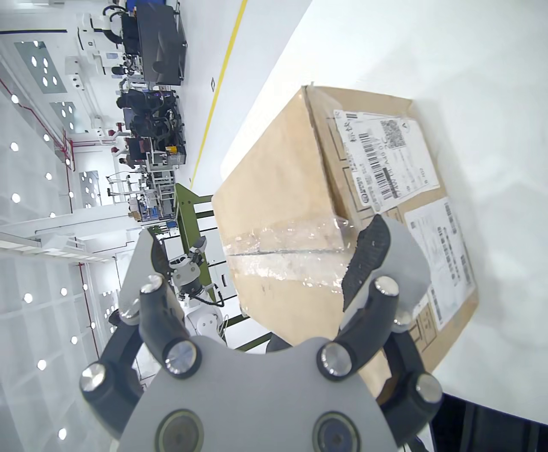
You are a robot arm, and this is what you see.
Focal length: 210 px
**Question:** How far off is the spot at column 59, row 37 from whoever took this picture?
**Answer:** 3.355 m

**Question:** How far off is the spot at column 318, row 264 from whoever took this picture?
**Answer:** 0.166 m

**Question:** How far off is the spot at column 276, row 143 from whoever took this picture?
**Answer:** 0.177 m

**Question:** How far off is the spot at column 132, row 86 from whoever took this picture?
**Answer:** 3.628 m

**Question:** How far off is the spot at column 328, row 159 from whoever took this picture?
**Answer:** 0.135 m

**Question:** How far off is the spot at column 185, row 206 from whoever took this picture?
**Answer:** 0.794 m

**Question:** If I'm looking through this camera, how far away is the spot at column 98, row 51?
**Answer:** 3.393 m

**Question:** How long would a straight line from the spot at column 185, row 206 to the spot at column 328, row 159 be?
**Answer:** 0.749 m

